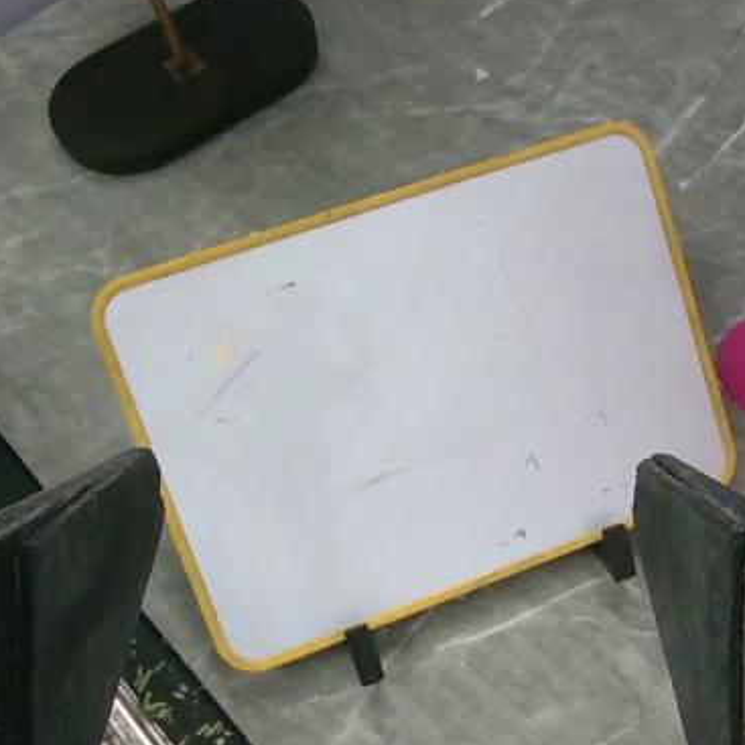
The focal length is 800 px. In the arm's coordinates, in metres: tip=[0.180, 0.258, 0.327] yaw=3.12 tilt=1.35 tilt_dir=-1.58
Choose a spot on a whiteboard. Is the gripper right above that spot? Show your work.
Whiteboard: pixel (400, 396)
Going straight down, the gripper lands at: (450, 666)
Error right in the picture ≈ -0.022 m
Error up in the picture ≈ 0.122 m
Picture right, in the arm's axes = (cos(yaw), sin(yaw)) = (cos(3.12), sin(3.12)) = (-1.000, 0.022)
Picture up, in the arm's axes = (-sin(yaw), cos(yaw)) = (-0.022, -1.000)
Move = error right · picture right + error up · picture up = -0.022 · (-1.000, 0.022) + 0.122 · (-0.022, -1.000) = (0.019, -0.122) m
Goal = tip + move = (0.180, 0.258) + (0.019, -0.122) = (0.199, 0.136) m
Length of the move = √(0.019² + (-0.122)²) = 0.123 m
Lined up (within 0.02 m)? 0.123 ≥ 0.02, so no
